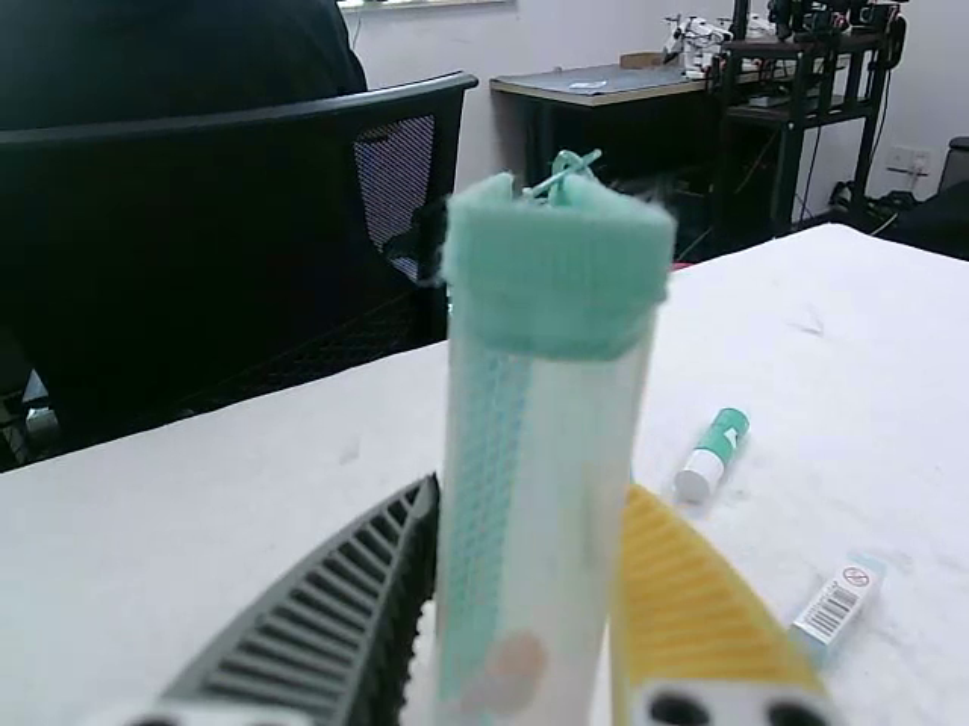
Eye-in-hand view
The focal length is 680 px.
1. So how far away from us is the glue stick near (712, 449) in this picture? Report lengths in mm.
roughly 391 mm
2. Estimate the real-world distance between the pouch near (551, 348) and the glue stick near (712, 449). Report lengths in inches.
roughly 12.9 in
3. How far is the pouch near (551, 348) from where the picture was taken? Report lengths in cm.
roughly 9.1 cm
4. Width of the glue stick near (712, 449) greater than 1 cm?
yes
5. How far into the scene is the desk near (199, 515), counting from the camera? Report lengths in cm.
roughly 41.0 cm
